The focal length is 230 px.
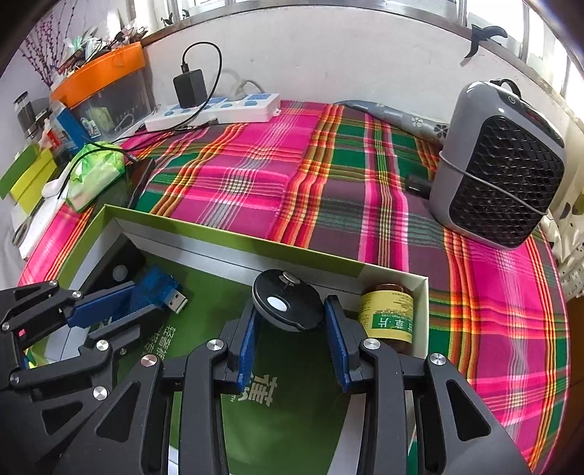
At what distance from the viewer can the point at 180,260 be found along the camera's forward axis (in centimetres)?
14.9

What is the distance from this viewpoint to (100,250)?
142mm

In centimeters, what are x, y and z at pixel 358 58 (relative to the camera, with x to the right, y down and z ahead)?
(11.3, -31.0, 26.4)

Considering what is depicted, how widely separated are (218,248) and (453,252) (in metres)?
0.181

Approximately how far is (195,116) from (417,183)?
333 millimetres

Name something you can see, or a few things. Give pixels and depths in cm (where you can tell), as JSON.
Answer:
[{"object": "black grille", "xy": [500, 175]}, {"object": "yellow label", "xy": [389, 314], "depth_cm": 9.7}]

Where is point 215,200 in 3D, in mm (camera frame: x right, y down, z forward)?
(-68, -41, 194)

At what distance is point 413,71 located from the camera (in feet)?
0.799

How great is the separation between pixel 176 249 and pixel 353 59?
1.259 ft

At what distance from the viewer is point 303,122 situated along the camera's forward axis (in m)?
0.286

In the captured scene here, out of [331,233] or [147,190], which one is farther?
[147,190]

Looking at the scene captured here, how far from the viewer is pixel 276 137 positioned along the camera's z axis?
261 millimetres

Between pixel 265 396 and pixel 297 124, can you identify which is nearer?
pixel 265 396

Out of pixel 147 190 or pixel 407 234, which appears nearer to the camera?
pixel 407 234

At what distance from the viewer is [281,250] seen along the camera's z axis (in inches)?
4.74

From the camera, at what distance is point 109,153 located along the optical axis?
204 millimetres

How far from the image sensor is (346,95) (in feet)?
1.073

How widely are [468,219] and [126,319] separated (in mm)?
241
